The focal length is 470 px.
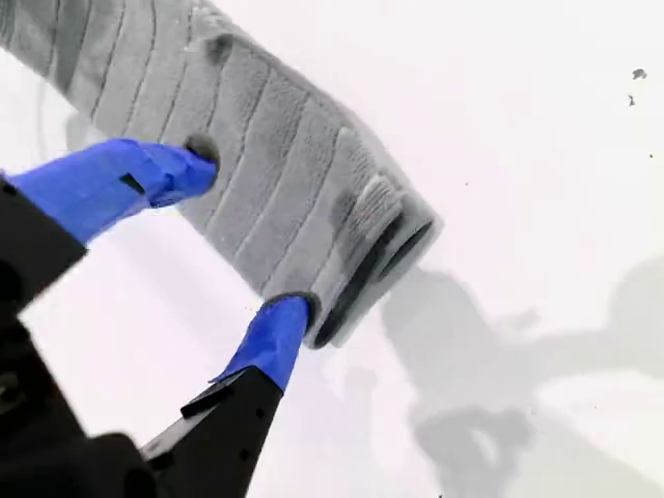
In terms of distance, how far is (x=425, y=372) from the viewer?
20.3 cm

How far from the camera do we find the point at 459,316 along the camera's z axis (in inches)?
7.74

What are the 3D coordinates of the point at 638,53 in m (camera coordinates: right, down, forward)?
(0.100, -0.065, 0.155)

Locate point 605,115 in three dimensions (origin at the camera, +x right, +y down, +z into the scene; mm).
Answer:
(94, -47, 164)

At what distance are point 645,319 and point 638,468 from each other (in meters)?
0.058

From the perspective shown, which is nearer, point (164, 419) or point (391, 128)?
point (391, 128)

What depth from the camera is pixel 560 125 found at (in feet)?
0.562

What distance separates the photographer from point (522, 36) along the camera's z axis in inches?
6.70

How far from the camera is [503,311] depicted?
0.190 m

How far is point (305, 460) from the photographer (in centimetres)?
23.5

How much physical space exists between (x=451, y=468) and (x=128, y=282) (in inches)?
8.31

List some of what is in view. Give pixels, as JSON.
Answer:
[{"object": "towel", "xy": [281, 167]}]

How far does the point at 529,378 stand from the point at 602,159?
0.089m

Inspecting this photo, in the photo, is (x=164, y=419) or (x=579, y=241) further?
(x=164, y=419)

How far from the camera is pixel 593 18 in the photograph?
0.159 meters

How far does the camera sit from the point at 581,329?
0.594ft

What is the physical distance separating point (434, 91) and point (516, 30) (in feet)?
0.115
